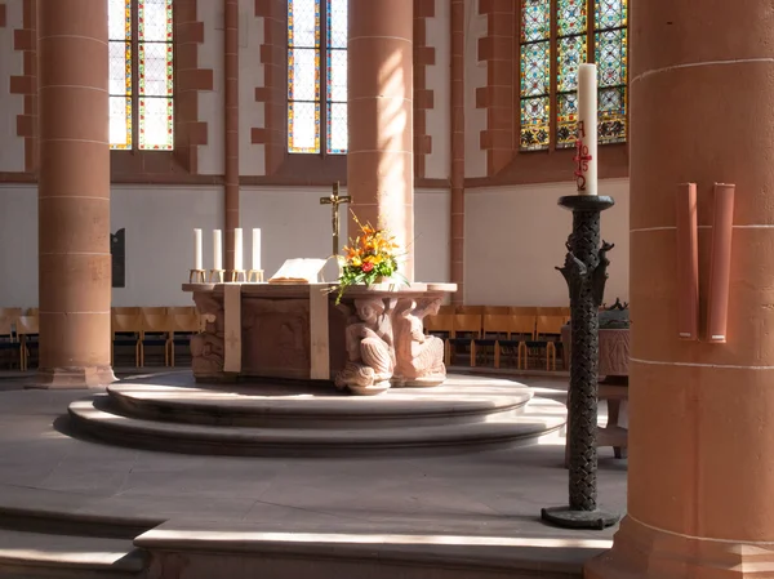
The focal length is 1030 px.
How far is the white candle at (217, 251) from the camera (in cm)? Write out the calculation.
Endpoints: (217, 229), (217, 269)
True span: about 37.3 cm
Span in pixels = 269 - 229 = 40 px
Depth = focal length * true span / span in pixels = 1030 * 37.3 / 40 = 960.5 cm
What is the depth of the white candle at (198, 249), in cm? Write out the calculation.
Endpoints: (198, 228), (198, 270)
True span: about 38.9 cm
Span in pixels = 270 - 228 = 42 px
Depth = focal length * true span / span in pixels = 1030 * 38.9 / 42 = 954.0 cm
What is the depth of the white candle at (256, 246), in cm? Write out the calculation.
Endpoints: (256, 227), (256, 270)
True span: about 39.5 cm
Span in pixels = 270 - 227 = 43 px
Depth = focal length * true span / span in pixels = 1030 * 39.5 / 43 = 946.2 cm
